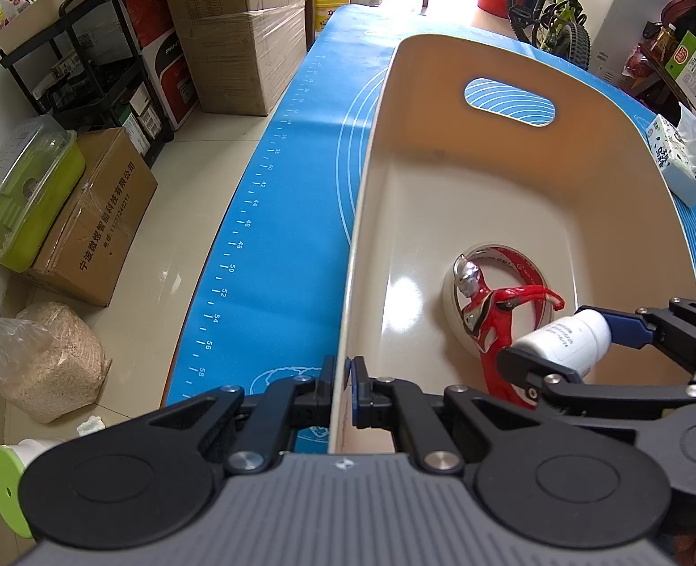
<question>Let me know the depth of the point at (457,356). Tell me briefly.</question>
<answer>Estimated at 208 millimeters.</answer>
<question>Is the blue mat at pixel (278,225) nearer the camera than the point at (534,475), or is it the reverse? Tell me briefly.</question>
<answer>The point at (534,475) is the nearer one.</answer>
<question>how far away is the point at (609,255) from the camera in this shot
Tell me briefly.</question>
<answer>The point at (609,255) sits about 207 millimeters away.</answer>
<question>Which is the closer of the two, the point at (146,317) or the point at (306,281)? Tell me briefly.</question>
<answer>The point at (306,281) is nearer.</answer>
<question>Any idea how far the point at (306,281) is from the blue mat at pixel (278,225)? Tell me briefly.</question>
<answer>Straight line: 52 millimeters.</answer>
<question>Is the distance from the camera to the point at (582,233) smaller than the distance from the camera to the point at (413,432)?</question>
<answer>no</answer>
